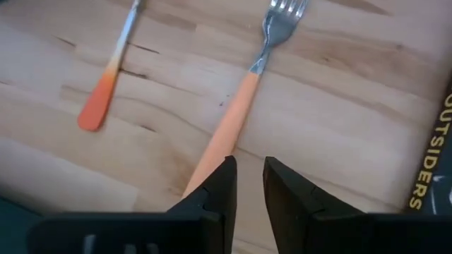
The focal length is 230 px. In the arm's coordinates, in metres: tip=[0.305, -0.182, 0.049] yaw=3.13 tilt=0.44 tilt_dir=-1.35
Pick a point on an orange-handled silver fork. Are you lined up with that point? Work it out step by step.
Orange-handled silver fork: pixel (243, 106)
Where the gripper would land: (252, 159)
Gap right in the picture ≈ -0.006 m
Gap up in the picture ≈ 0.038 m
Picture right, in the arm's axes = (cos(yaw), sin(yaw)) = (cos(3.13), sin(3.13)) = (-1.000, 0.012)
Picture up, in the arm's axes = (-sin(yaw), cos(yaw)) = (-0.012, -1.000)
Move = gap right × picture right + gap up × picture up = -0.006 × (-1.000, 0.012) + 0.038 × (-0.012, -1.000) = (0.006, -0.038) m
Target = tip + move = (0.305, -0.182) + (0.006, -0.038) = (0.311, -0.220) m
Length of the move = √(0.006² + (-0.038)²) = 0.038 m
Lined up (within 0.02 m)? 0.038 ≥ 0.02, so no
